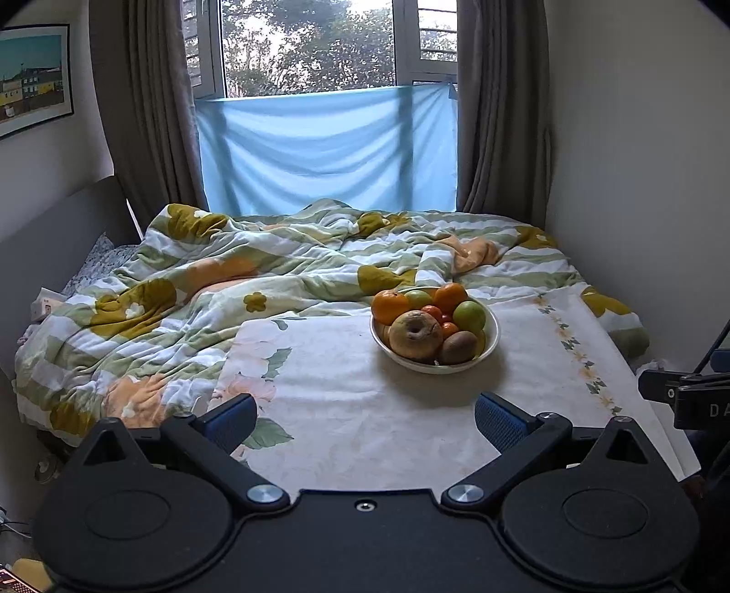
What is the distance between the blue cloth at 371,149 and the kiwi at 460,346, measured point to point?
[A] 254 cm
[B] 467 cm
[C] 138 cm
C

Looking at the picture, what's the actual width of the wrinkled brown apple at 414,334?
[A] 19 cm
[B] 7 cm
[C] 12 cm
B

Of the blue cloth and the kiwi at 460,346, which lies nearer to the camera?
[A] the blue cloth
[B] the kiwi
B

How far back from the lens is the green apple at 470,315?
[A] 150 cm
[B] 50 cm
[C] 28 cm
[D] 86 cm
B

